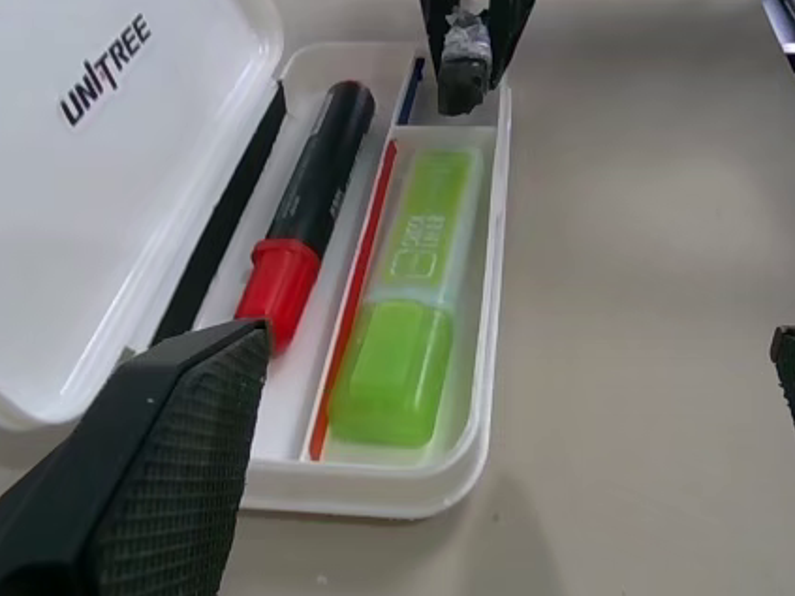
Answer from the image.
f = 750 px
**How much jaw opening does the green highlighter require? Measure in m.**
0.023 m

